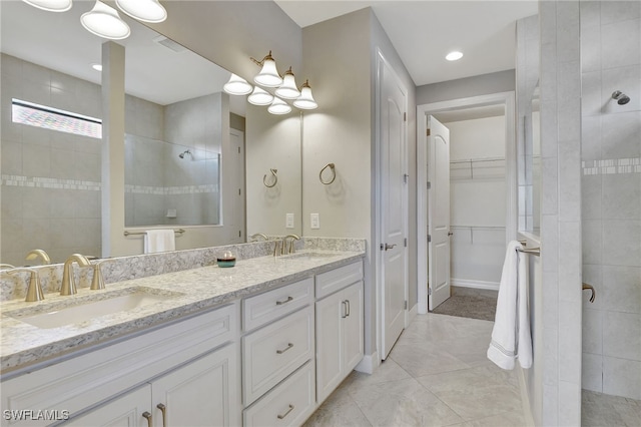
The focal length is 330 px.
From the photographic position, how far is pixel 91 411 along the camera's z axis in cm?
80

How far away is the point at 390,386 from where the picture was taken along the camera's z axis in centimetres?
219

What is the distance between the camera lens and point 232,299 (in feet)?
4.02

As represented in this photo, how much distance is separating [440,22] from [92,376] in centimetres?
299

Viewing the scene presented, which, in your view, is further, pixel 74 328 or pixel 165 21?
pixel 165 21

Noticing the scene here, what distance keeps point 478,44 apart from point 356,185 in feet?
5.87

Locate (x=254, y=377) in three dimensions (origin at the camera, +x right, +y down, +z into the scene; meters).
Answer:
(-0.26, 0.66, 1.31)

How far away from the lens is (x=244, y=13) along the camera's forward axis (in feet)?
6.84

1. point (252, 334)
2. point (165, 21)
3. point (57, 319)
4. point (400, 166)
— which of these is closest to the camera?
point (57, 319)

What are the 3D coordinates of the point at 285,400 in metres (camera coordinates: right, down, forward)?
(-0.16, 0.86, 1.50)

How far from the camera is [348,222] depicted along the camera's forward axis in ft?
8.00

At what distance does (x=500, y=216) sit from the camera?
4660 millimetres

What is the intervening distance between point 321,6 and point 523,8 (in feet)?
4.87

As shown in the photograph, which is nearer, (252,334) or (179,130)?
(252,334)

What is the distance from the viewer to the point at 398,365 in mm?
2502

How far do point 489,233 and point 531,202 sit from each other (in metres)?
2.72

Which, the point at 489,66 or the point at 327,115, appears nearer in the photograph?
the point at 327,115

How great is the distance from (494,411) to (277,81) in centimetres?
241

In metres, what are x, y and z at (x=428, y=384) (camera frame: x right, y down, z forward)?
(0.73, 1.16, 2.22)

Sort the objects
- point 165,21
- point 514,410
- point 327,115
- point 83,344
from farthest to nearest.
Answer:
point 327,115 → point 514,410 → point 165,21 → point 83,344

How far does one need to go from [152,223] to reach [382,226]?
1569mm

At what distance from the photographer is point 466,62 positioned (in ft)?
10.6

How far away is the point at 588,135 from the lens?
213 cm
